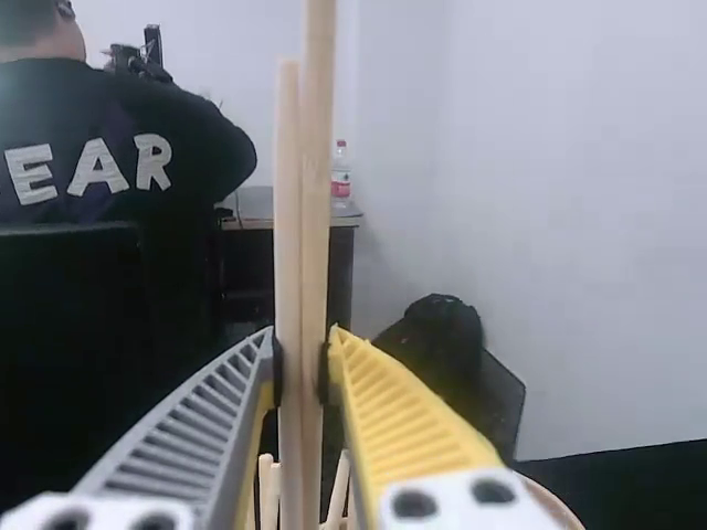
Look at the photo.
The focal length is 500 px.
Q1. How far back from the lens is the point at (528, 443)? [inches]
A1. 40.0

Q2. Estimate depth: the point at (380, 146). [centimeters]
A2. 148.5

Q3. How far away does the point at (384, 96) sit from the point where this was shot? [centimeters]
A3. 143.7

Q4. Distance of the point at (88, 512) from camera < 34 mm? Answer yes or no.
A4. no

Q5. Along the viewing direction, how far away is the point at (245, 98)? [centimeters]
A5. 160.8

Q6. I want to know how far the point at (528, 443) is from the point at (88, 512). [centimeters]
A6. 108.8

